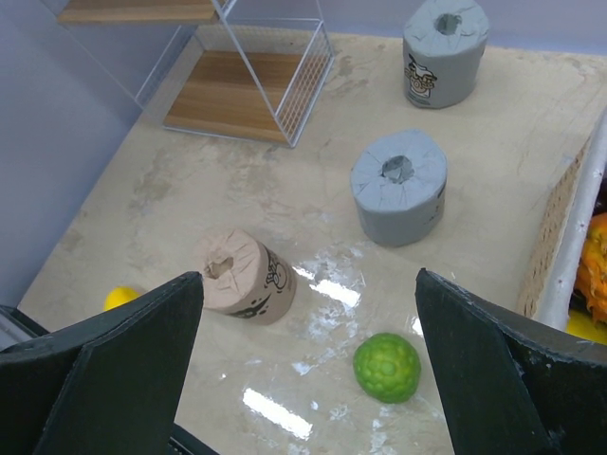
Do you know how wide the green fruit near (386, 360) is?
Approximately 72 mm.
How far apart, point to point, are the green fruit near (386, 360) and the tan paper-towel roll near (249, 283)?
Approximately 170 mm.
